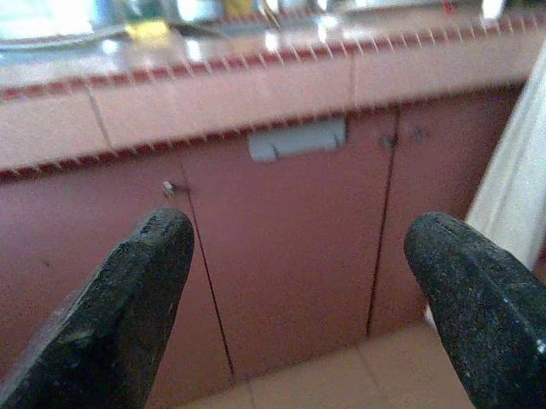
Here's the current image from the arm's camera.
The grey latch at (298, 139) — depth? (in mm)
481 millimetres, roughly.
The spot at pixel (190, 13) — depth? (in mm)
729 millimetres, roughly.
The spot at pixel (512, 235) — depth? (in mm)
557 millimetres, roughly.
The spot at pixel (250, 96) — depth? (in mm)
379 millimetres, roughly.
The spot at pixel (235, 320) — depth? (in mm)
689 millimetres, roughly.
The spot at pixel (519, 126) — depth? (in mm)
498 millimetres, roughly.
